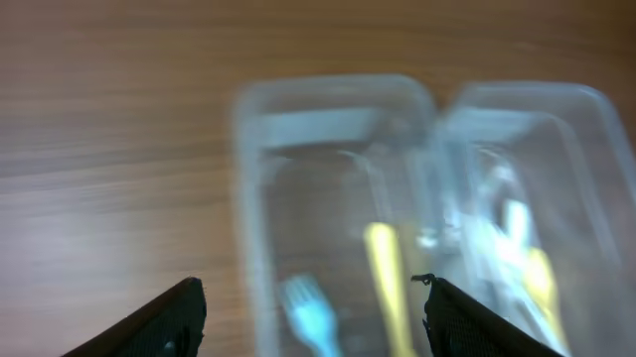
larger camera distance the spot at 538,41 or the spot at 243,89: the spot at 538,41
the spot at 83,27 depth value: 30 centimetres
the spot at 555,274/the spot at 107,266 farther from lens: the spot at 555,274
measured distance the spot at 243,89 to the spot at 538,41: 36 centimetres
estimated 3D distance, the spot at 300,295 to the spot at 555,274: 24 centimetres
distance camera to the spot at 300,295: 26 centimetres
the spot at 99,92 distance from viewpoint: 28 centimetres
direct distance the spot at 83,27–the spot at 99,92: 7 centimetres
